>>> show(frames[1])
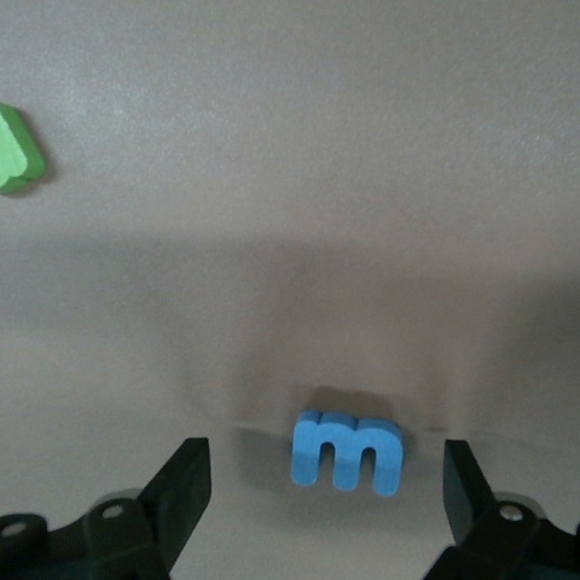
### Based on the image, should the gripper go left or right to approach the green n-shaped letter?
Left.

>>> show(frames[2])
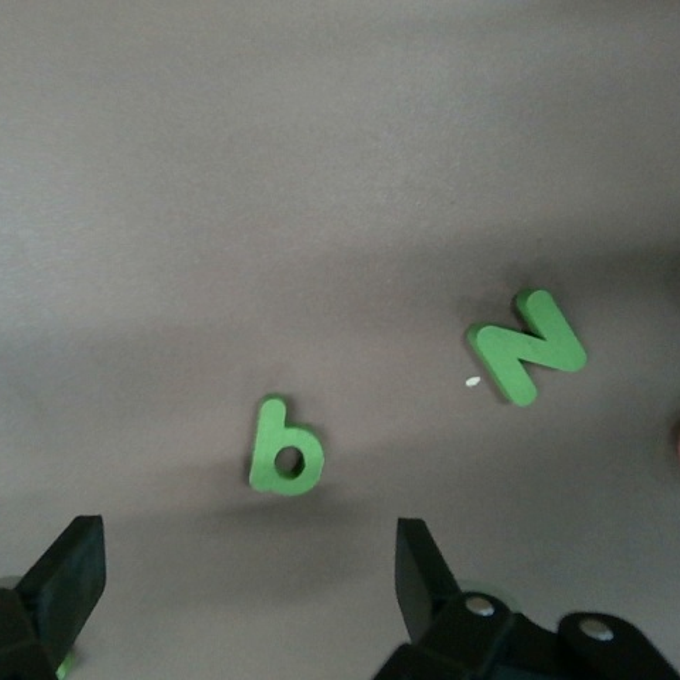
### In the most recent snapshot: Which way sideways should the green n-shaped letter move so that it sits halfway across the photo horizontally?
Left.

